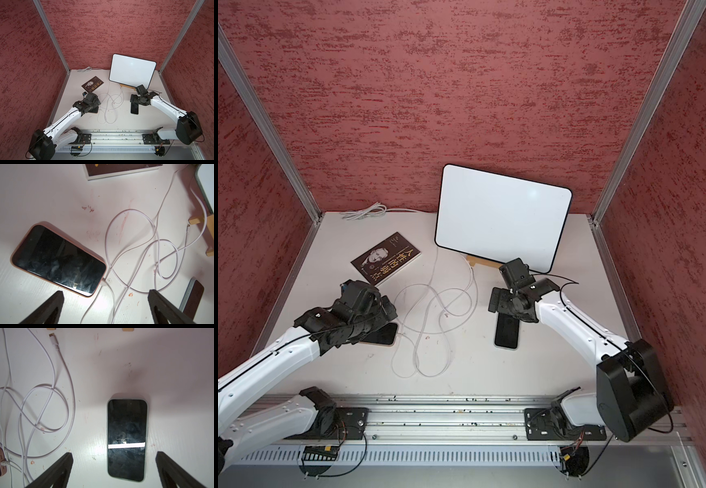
please estimate depth for the loose connector at 52,336
A. 10.5 centimetres
B. 19.2 centimetres
Answer: B
Report the depth value at point 22,349.
A. 45.2 centimetres
B. 10.5 centimetres
C. 21.8 centimetres
Answer: C
What's the 3D distance point 22,349 to the loose connector at 52,336?
A. 2.9 centimetres
B. 5.0 centimetres
C. 8.6 centimetres
D. 1.7 centimetres
Answer: C
What is the distance between the camera and point 73,451?
A. 32.8 centimetres
B. 21.2 centimetres
C. 13.7 centimetres
D. 50.6 centimetres
Answer: B
How much is the distance from point 164,444 to point 213,407?
A. 9.5 centimetres
B. 16.7 centimetres
C. 5.4 centimetres
D. 3.1 centimetres
Answer: A
Distance from camera: which is greater, point 34,417 or point 201,458?
A. point 201,458
B. point 34,417
Answer: B
